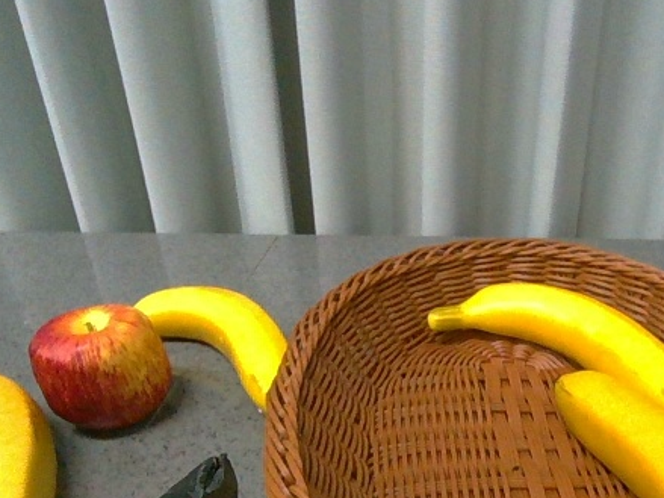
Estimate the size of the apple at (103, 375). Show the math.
Physical size: about 7.3 cm
Opposite edges: (82, 310), (121, 427)
Apparent size = sqrt((121 - 82)^2 + (427 - 310)^2) = 123 px
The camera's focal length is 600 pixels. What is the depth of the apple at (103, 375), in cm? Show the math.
Depth = focal length * physical size / apparent size = 600 * 7.3 / 123 = 35.6 cm
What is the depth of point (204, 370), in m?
0.416
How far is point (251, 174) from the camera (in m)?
0.631
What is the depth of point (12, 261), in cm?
58.9
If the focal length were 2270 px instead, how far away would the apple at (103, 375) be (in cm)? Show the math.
Depth = focal length * physical size / apparent size = 2270 * 7.3 / 123 = 134.7 cm
